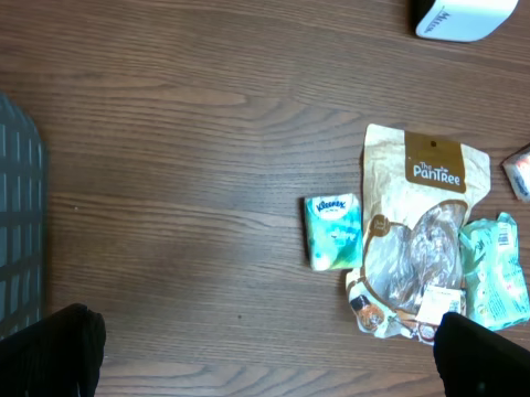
Q: The green tissue packet near (331, 231) — how wide is it in reality?
A: About 5.5 centimeters
Q: Can you estimate how long the teal packet near (494, 274) is?
A: About 12.0 centimeters
Q: For this image, determine the depth of the teal packet near (494, 274).
A: About 39.3 centimeters
Q: The brown pouch is how far from the camera?
A: About 37.6 centimeters
